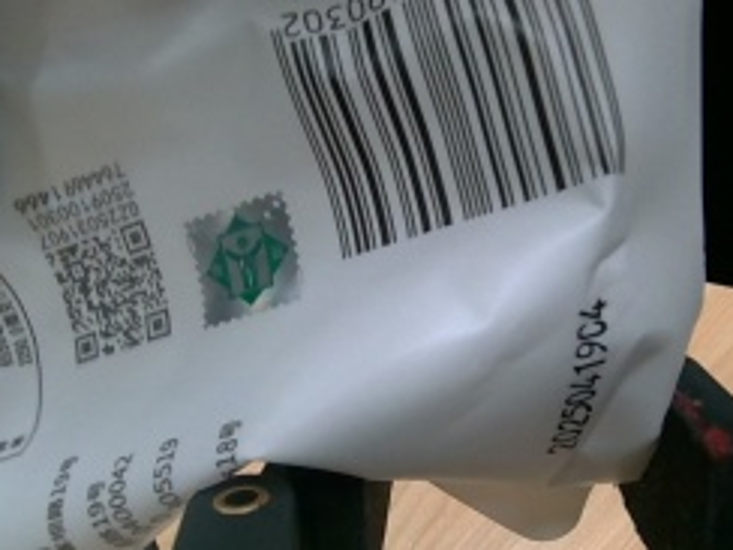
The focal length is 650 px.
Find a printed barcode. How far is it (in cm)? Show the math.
Location: (458, 106)
Endpoints: (314, 143), (601, 53)
Span in the image = √((601 − 314)² + (143 − 53)²) = 301 px
Physical span ≈ 2.7 cm
Distance from the camera = focal length × physical span / span in the image = 650 × 2.7 / 301 = 5.8 cm
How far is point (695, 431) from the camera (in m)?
0.07
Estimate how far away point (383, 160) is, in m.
0.06
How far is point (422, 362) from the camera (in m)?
0.06
